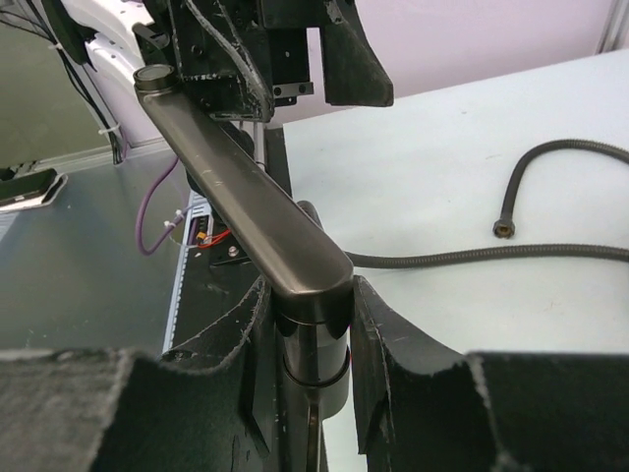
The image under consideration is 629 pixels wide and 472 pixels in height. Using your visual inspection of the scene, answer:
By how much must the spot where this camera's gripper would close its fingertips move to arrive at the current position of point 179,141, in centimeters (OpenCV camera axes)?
(-6.4, -6.3, 3.0)

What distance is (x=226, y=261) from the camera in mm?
508

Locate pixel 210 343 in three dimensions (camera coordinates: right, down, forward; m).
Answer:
(-0.023, 0.023, 0.083)

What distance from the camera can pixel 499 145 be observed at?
1.961ft

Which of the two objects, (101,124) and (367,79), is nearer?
(367,79)

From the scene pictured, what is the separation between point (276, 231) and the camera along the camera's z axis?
14.0 centimetres

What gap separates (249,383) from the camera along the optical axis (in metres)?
0.075

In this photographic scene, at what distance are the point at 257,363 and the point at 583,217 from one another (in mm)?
515

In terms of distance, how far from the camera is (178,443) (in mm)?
49

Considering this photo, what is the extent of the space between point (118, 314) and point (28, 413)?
51.3 cm

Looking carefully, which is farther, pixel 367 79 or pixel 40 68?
pixel 40 68

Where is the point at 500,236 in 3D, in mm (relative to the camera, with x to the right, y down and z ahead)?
(223, -3, 468)

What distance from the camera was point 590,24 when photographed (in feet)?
2.472

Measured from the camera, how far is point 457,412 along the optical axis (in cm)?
3.3

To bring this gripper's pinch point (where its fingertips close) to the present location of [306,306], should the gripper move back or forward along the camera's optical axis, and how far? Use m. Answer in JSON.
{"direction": "back", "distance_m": 0.024}

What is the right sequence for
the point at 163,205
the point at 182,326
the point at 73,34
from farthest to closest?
the point at 163,205 → the point at 73,34 → the point at 182,326

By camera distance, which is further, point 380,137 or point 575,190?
point 380,137

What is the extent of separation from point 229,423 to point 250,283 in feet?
1.393

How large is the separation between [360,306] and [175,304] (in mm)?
418

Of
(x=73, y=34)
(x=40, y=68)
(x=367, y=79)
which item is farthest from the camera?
(x=40, y=68)

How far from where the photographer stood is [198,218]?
23.22 inches

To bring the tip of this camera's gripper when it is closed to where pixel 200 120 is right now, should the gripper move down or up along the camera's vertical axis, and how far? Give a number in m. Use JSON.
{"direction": "up", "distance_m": 0.076}

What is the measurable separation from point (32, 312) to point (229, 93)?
0.483 metres

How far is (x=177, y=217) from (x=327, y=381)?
50.8cm

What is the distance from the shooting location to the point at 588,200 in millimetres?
488

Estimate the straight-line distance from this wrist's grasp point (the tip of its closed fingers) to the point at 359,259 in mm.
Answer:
335

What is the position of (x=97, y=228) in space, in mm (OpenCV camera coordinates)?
(-359, -16, 619)
